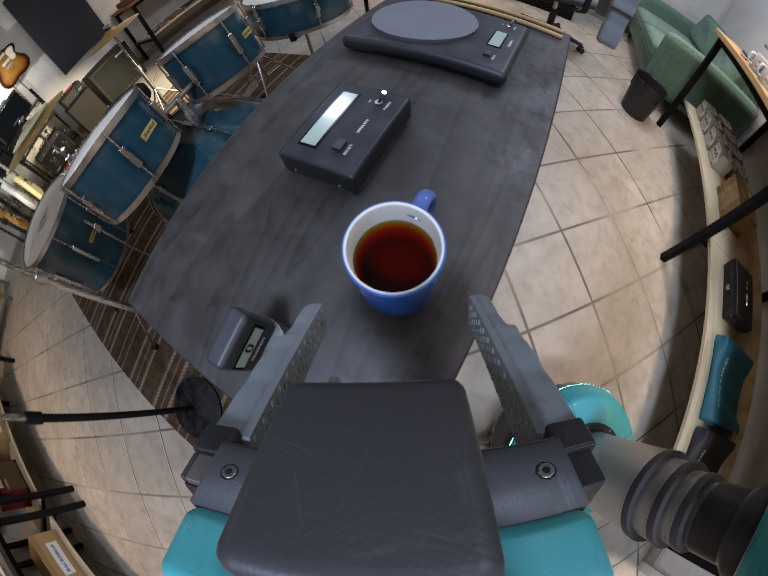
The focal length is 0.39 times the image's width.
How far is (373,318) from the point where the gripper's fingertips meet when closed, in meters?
0.143

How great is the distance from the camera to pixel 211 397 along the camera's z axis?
0.962m

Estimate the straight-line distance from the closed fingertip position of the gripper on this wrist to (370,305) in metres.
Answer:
0.146

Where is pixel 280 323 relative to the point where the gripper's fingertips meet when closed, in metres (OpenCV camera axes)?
(-0.116, 0.023, 0.137)

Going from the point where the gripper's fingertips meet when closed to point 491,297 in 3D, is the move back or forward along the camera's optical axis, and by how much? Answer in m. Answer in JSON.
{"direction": "forward", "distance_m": 0.137}

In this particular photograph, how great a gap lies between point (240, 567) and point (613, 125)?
6.517 feet

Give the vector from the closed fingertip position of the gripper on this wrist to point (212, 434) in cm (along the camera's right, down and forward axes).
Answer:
(-5.7, 2.9, -9.7)

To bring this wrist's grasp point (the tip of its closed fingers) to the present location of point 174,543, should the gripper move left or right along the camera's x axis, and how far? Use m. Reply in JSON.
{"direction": "left", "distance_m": 0.046}

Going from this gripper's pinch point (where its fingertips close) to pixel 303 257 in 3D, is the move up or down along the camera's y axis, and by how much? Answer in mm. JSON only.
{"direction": "up", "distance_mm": 49}

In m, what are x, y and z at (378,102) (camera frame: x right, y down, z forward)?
(-0.007, -0.231, 0.327)

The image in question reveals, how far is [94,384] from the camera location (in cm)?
103.0

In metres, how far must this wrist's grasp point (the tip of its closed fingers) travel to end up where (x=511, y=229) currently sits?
0.224

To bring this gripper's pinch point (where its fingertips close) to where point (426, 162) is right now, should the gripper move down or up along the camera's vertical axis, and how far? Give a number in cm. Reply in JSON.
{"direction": "up", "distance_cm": 17.1}

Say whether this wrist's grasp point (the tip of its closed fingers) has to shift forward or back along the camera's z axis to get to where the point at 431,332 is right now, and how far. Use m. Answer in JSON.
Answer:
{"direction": "forward", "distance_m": 0.133}

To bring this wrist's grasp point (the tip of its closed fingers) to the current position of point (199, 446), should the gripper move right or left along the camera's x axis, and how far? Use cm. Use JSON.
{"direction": "left", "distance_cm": 5.9}

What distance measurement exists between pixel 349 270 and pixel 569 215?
118.6cm

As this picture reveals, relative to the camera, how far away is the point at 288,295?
0.323m

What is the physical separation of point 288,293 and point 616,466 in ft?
1.858

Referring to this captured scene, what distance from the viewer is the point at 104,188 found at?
0.416 m

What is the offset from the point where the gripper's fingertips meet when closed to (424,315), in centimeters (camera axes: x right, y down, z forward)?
(3.5, 1.4, 13.8)
